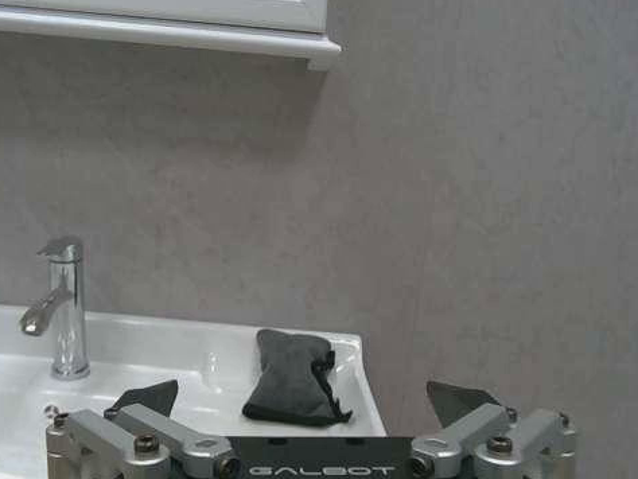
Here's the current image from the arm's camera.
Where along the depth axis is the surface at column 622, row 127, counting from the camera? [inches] 29.3 inches
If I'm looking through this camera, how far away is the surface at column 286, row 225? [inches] 28.8 inches
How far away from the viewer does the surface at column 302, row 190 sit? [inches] 28.6 inches
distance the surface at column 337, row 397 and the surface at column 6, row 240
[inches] 20.0 inches
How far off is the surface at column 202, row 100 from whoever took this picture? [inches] 27.3 inches
